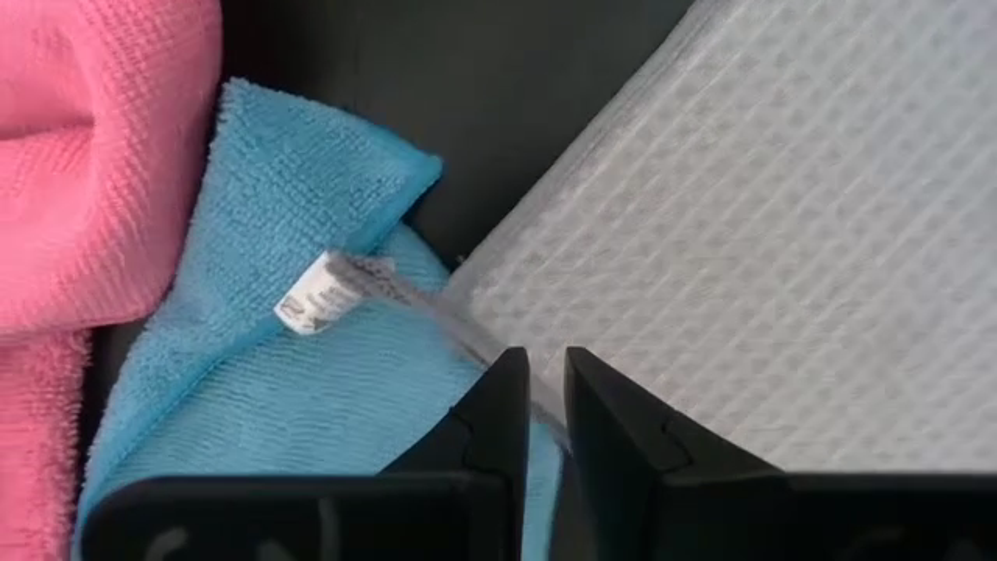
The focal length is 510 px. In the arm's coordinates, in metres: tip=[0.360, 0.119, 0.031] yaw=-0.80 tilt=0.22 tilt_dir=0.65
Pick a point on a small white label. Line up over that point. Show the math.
Small white label: at (313, 296)
Going straight down, the gripper lands at: (536, 340)
Gap right in the image ~ -0.053 m
Gap up in the image ~ 0.015 m
Image right, in the arm's axes = (cos(yaw), sin(yaw)) = (cos(-0.80), sin(-0.80)) = (0.697, -0.717)
Image up, in the arm's axes = (-sin(yaw), cos(yaw)) = (0.717, 0.697)
Move = gap right * image right + gap up * image up = -0.053 * (0.697, -0.717) + 0.015 * (0.717, 0.697) = (-0.026, 0.048) m
New position = tip + move = (0.360, 0.119) + (-0.026, 0.048) = (0.334, 0.167) m
Distance to move = sqrt((-0.026)**2 + 0.048**2) = 0.055 m
Lined up already (within 0.02 m)? 0.055 >= 0.02, so no
